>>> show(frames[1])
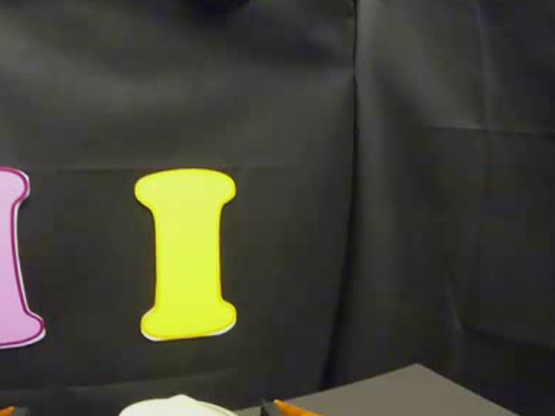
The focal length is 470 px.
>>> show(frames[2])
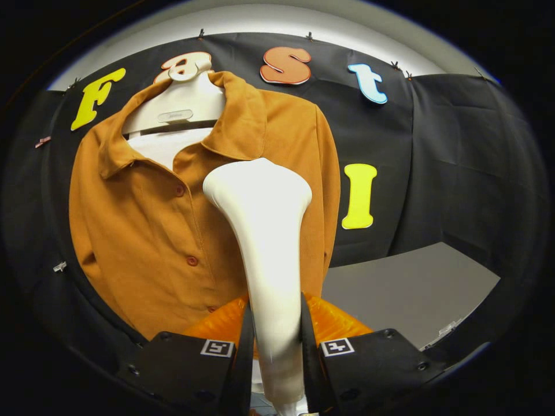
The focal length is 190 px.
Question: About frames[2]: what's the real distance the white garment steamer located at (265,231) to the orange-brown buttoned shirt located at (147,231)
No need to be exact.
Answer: Straight line: 17 centimeters.

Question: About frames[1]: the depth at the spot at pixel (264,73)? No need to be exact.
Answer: The spot at pixel (264,73) sits about 84 centimeters away.

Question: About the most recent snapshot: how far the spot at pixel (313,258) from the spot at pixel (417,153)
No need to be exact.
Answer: Somewhere around 96 centimeters.

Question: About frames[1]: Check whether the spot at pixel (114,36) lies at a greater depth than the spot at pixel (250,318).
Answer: no

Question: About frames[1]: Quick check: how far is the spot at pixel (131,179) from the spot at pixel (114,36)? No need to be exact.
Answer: Around 27 centimeters.

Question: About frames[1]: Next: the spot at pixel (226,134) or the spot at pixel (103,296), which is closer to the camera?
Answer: The spot at pixel (103,296) is closest.

